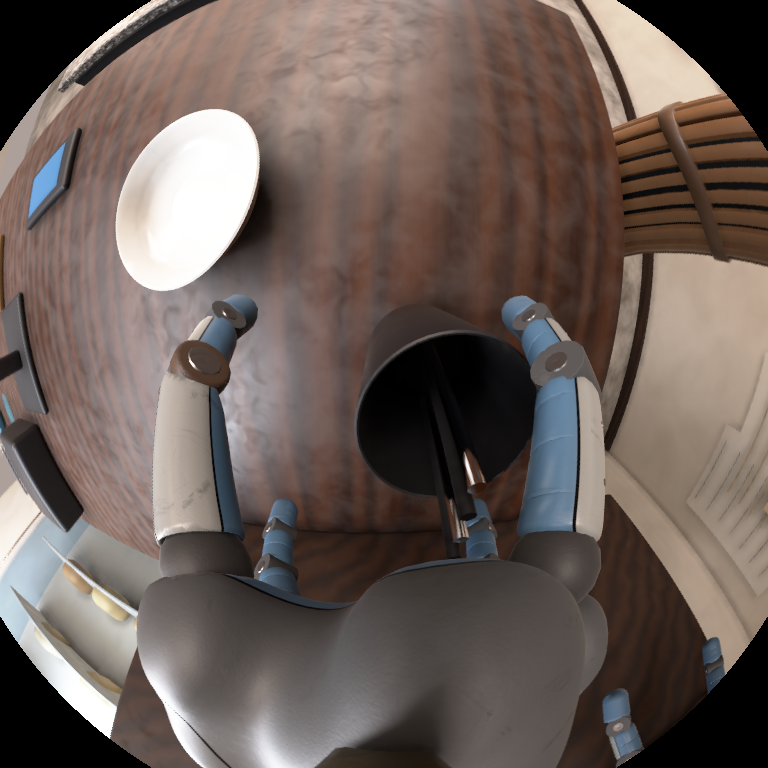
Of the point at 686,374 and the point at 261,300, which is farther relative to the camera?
the point at 686,374

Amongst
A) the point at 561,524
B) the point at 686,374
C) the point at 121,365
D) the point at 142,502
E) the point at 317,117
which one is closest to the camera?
the point at 561,524

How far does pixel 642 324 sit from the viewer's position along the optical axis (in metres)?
1.13

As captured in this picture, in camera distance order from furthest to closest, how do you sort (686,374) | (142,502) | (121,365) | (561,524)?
(686,374) > (142,502) > (121,365) > (561,524)

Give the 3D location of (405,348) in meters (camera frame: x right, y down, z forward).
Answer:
(0.009, -0.015, 0.115)

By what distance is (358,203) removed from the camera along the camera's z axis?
0.20 meters

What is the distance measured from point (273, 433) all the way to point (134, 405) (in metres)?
0.24

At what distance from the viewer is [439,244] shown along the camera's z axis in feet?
0.73

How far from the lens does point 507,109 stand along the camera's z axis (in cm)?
15.6

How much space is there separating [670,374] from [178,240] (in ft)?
6.67

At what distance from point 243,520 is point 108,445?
0.31 m

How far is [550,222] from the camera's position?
20.8 cm

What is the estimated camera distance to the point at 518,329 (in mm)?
109

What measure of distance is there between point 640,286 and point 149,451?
227.7 centimetres

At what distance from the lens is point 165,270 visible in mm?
193

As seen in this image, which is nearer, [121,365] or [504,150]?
[504,150]

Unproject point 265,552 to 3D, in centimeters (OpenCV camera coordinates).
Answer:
(-7.6, 10.9, 13.9)

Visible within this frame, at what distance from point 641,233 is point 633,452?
1547 mm

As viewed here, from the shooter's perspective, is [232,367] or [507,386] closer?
[507,386]

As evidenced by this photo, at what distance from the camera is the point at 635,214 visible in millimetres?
378

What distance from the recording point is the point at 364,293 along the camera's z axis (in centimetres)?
23.8

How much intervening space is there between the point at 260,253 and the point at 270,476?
26.8 centimetres

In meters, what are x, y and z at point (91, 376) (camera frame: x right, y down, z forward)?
(-0.479, -0.012, 0.255)
